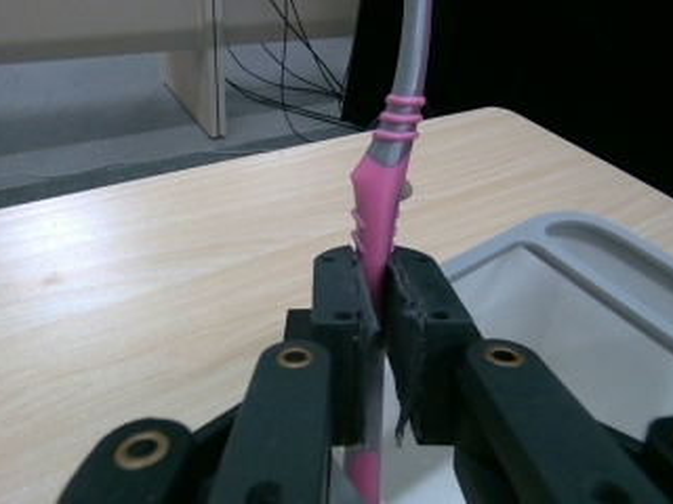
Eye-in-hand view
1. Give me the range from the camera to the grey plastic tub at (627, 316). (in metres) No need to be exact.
0.15 metres
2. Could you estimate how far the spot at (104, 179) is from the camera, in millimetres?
1394 millimetres
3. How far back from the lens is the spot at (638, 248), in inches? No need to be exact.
7 inches
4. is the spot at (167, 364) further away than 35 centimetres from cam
no
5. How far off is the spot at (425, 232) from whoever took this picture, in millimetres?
344 millimetres
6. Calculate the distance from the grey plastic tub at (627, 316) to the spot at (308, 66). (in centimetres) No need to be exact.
201 centimetres
